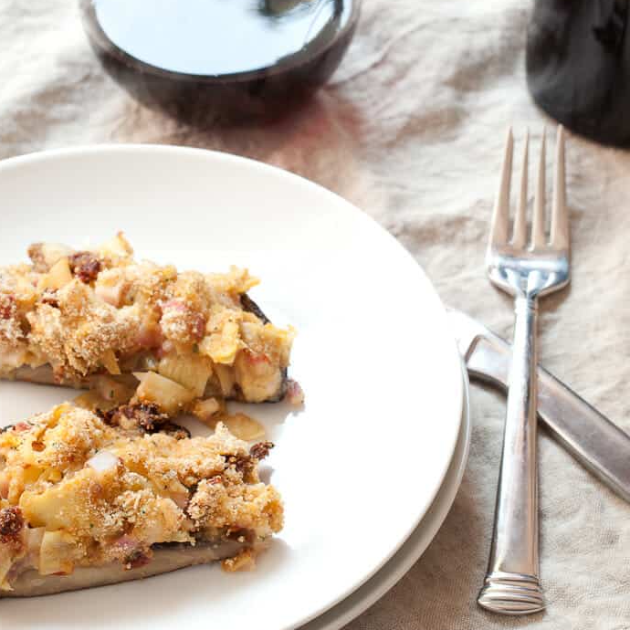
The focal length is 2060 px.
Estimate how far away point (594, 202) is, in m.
0.756
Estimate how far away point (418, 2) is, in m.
0.844
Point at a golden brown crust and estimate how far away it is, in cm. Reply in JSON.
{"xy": [85, 496], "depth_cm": 57.2}
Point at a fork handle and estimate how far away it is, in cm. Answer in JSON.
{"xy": [518, 484], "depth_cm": 63.1}
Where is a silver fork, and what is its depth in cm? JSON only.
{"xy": [520, 403], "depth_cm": 64.9}
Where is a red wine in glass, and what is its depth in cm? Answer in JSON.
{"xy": [221, 19], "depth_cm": 73.4}
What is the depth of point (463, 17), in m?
0.835
